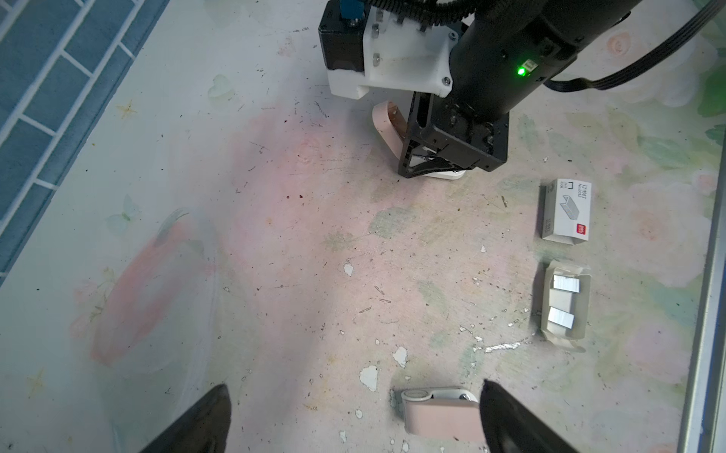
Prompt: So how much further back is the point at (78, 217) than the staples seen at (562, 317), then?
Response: 99 millimeters.

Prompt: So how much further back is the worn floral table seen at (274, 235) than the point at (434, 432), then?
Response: 75 millimeters.

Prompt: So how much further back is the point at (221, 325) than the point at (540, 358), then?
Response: 42 millimeters.

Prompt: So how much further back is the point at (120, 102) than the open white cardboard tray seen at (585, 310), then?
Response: 135 millimeters.

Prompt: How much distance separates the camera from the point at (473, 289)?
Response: 250 millimeters.

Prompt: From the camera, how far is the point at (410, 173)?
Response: 245 millimeters.

